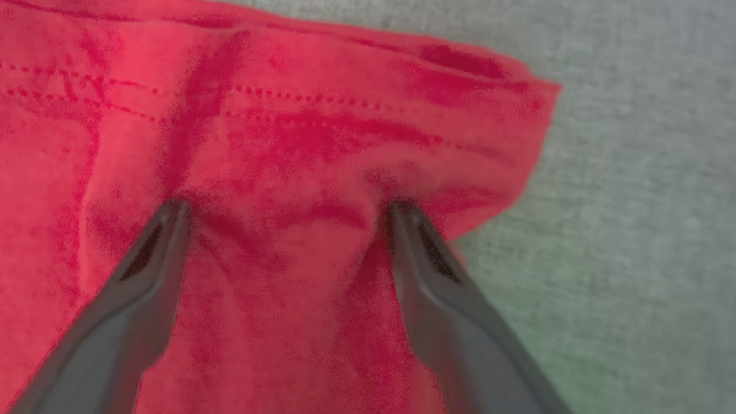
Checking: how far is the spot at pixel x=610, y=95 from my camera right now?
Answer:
12.4 cm
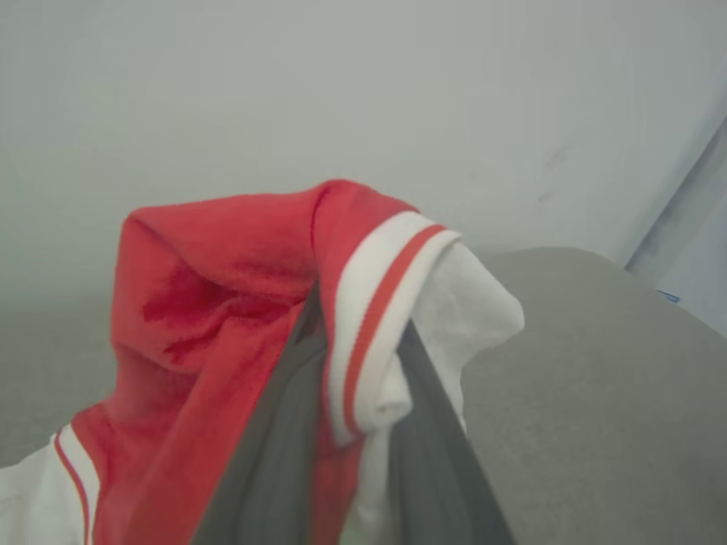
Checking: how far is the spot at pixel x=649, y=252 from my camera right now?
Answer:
93.4 cm
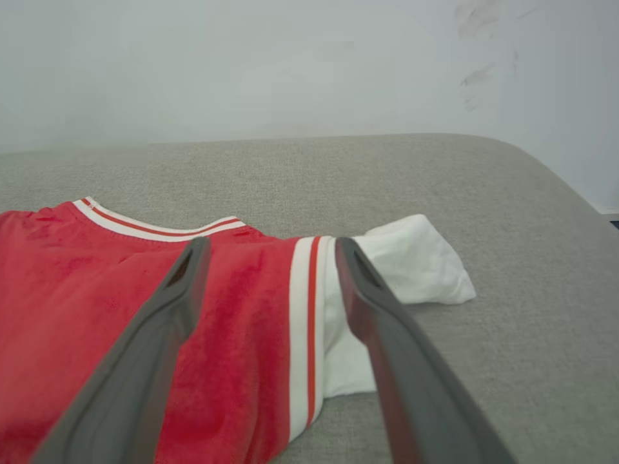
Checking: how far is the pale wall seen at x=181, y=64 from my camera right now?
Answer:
45.4 cm
